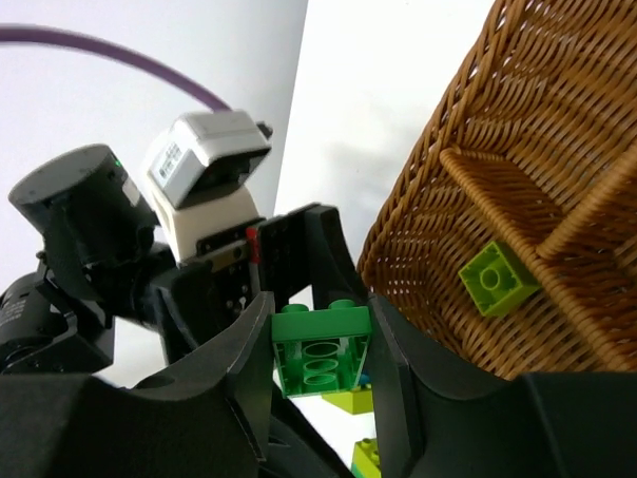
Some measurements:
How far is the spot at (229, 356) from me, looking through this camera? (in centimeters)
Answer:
8.8
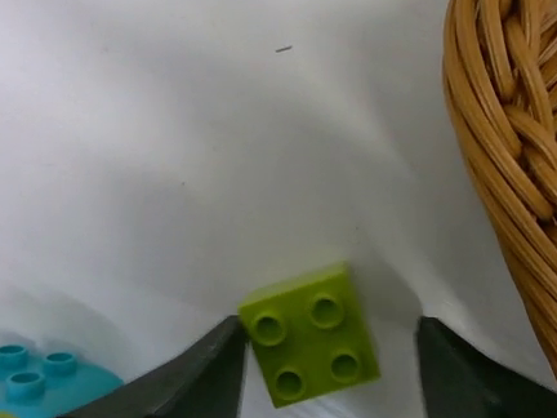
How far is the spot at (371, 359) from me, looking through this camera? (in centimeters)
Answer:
13.6
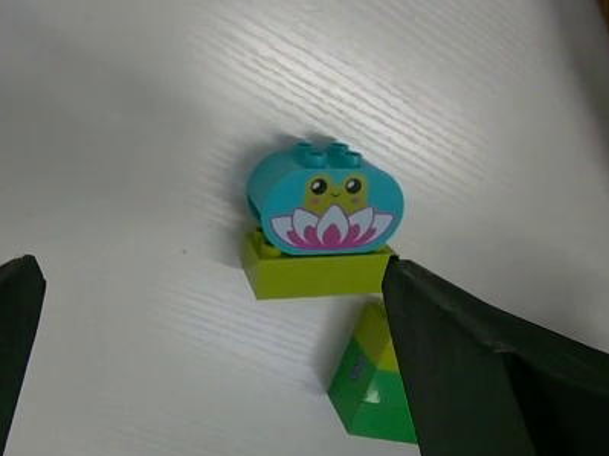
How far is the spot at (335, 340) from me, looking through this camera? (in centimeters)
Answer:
31.7
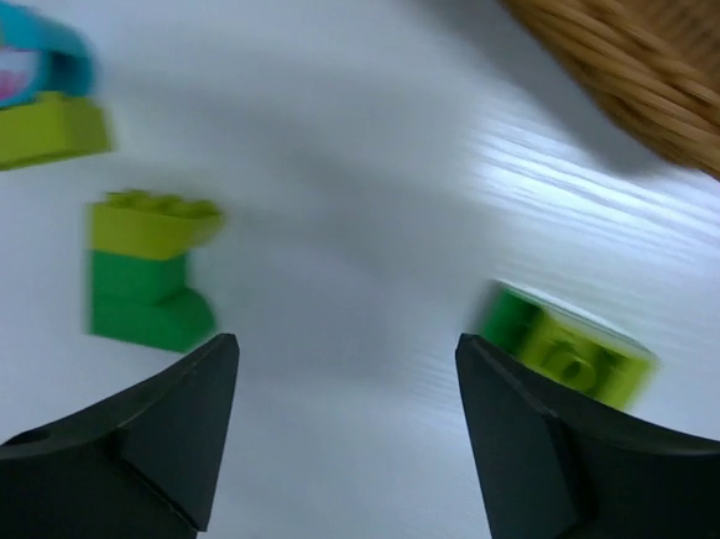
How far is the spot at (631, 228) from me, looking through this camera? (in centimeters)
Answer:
19.3
